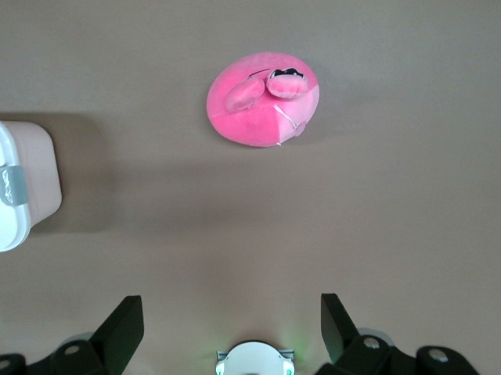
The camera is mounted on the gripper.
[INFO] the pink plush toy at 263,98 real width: 18 cm
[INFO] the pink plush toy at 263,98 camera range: 43 cm
